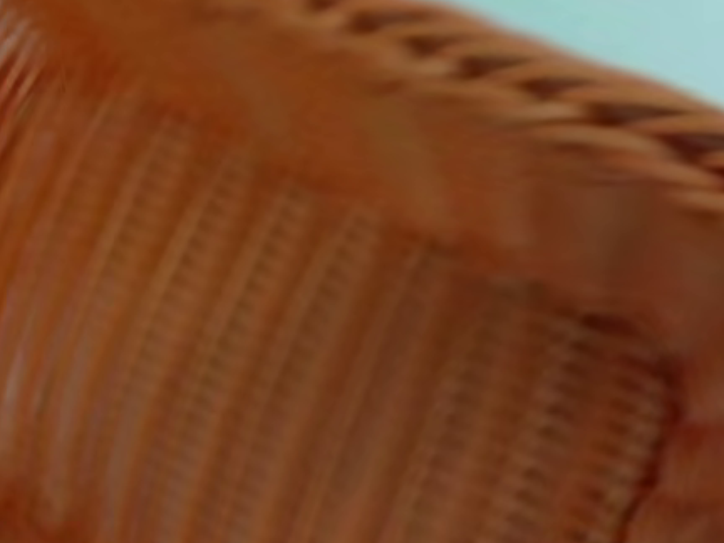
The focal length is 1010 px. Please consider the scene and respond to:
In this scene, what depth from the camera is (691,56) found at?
0.25 metres

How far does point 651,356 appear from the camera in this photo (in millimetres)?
239

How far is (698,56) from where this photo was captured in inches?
9.66

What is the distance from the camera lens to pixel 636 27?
255mm

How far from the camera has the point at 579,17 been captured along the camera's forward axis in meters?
0.27
